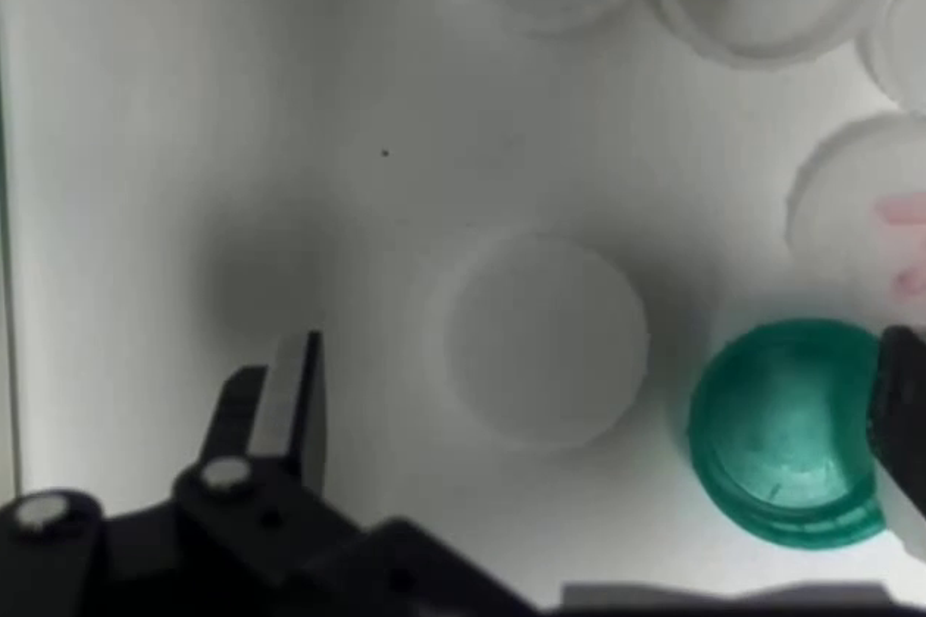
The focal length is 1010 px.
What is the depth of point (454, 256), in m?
0.193
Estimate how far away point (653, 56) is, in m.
0.187
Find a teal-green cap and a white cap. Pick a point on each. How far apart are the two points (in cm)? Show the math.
Teal-green cap: pixel (779, 434), depth ≈ 17.8 cm
White cap: pixel (544, 340), depth ≈ 18.5 cm
Offset in the image plane ≈ 4.4 cm
Depth offset = 18.5 - 17.8 = 0.7 cm
Straight-line distance = sqrt(offset in the image plane^2 + depth offset^2) = sqrt(4.4^2 + 0.7^2) = 4.5 cm
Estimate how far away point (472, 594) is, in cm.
8.8
